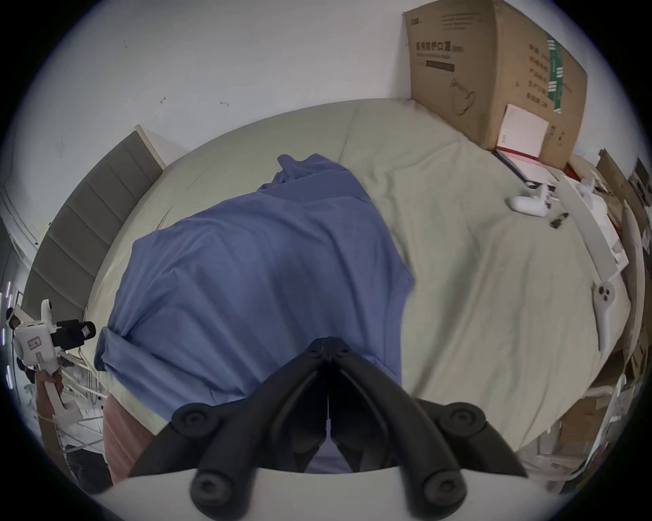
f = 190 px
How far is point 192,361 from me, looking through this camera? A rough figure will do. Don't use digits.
eighteen centimetres
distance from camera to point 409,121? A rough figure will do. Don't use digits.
forty-six centimetres
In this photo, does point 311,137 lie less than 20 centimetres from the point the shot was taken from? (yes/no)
no
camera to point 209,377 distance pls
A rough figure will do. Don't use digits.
seventeen centimetres
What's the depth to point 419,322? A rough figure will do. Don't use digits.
eighteen centimetres
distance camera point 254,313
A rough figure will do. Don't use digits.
twenty-one centimetres
